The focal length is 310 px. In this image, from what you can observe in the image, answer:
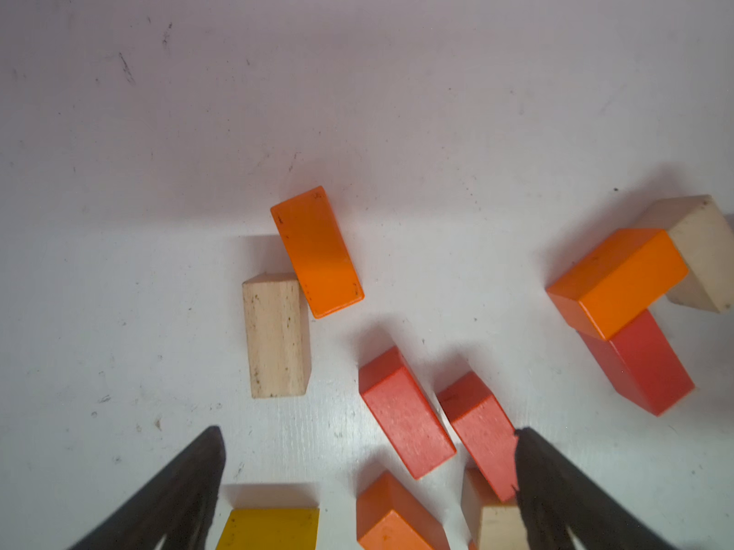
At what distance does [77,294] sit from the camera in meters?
0.180

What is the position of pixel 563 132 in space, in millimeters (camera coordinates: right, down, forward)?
(118, -81, 184)

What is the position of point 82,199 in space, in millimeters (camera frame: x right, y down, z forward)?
(-163, -41, 174)

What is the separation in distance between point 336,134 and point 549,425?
22.3 cm

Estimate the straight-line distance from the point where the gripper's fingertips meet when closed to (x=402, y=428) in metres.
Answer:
0.084

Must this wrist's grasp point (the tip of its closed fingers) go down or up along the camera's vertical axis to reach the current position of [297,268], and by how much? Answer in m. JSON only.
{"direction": "up", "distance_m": 0.052}

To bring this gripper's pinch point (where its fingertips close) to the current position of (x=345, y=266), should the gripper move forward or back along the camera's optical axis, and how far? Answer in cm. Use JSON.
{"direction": "forward", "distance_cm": 6.2}

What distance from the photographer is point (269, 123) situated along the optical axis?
175 mm

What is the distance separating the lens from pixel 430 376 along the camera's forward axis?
0.653ft

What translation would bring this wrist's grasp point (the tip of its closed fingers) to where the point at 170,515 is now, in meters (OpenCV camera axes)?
(-0.045, 0.003, -0.025)

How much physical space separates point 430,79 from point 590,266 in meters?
0.140

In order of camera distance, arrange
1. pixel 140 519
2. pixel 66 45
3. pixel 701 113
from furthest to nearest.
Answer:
pixel 701 113, pixel 66 45, pixel 140 519

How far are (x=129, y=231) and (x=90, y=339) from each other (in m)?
0.067

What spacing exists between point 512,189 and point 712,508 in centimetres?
26.1

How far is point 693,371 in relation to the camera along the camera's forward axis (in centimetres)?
21.0

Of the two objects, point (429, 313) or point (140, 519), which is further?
point (429, 313)

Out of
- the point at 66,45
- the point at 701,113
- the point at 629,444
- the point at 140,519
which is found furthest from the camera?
the point at 629,444

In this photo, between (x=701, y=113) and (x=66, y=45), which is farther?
(x=701, y=113)

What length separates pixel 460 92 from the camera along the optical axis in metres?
0.179

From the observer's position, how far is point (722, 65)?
186mm

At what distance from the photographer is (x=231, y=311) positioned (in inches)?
7.35

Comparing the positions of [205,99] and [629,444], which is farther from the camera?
[629,444]

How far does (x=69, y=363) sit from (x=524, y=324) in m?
0.282

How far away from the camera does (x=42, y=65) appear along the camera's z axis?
0.541 feet

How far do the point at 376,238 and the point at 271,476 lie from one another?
0.160m

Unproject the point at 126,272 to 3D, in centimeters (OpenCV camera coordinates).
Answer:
(-14.2, -0.1, 18.0)

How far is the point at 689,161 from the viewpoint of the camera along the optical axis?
7.54 inches
